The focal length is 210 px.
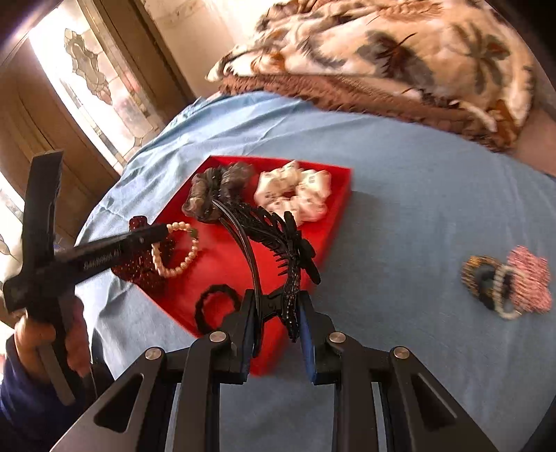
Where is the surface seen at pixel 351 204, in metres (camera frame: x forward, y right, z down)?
(0.243, 0.094, -0.044)

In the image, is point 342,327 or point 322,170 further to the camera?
point 322,170

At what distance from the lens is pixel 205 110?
50.7 centimetres

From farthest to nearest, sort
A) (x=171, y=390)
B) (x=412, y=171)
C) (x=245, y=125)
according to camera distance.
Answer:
(x=245, y=125)
(x=412, y=171)
(x=171, y=390)

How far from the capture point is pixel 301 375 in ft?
0.52

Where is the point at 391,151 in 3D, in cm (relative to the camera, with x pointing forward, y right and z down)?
(27.4, 18.3, -13.9)

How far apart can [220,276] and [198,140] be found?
387 mm

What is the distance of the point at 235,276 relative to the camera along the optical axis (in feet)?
0.75

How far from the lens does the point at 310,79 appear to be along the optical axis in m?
0.37

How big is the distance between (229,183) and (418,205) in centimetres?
23.2

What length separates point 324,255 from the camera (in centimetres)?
20.1

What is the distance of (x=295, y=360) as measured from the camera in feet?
0.55

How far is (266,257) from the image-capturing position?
23.1 centimetres

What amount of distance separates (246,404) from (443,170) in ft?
1.24

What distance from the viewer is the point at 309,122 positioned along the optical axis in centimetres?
37.5

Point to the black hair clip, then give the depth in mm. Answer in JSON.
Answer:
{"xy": [275, 236], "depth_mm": 136}

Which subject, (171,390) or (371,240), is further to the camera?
(371,240)

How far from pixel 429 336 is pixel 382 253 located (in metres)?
0.10
